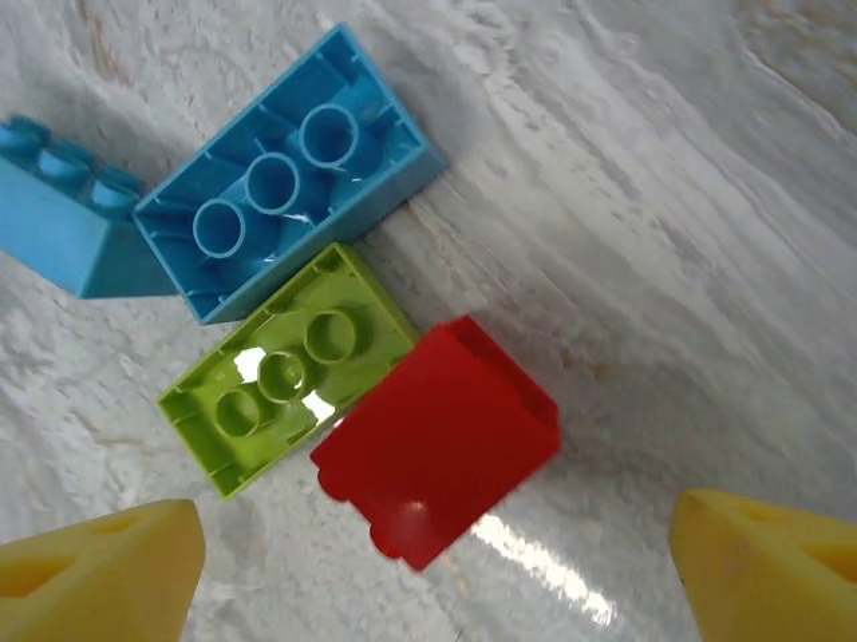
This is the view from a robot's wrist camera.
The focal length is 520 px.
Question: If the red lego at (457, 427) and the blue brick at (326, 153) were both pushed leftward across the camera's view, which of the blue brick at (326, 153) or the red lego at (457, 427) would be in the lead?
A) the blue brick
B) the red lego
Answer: A

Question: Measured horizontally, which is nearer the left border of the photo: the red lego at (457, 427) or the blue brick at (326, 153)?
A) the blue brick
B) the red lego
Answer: A

